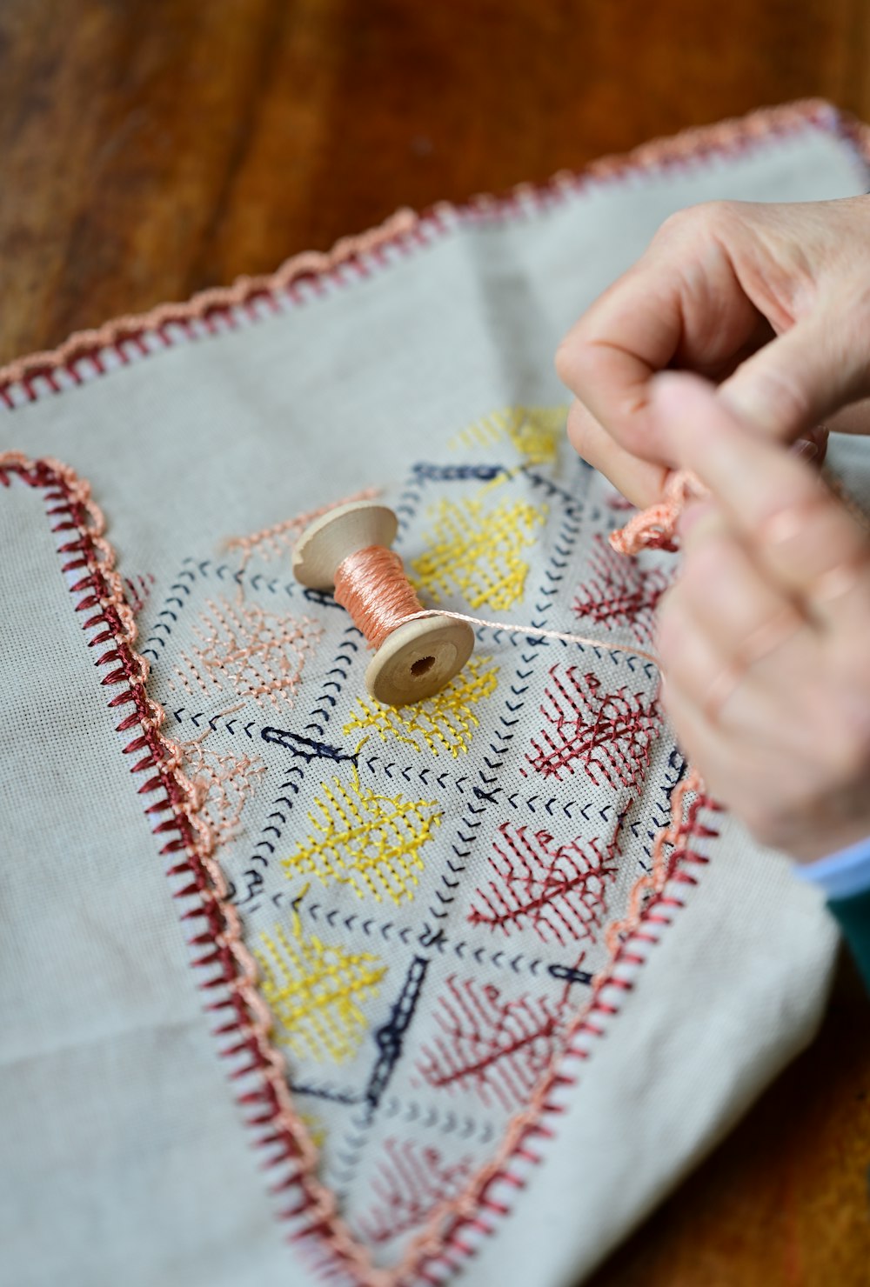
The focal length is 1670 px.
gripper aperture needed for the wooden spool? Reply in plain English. Looks like 2.0 cm.
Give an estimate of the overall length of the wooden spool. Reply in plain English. Around 4.5 cm, longest side.
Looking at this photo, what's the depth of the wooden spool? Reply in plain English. Maybe 34.2 cm.
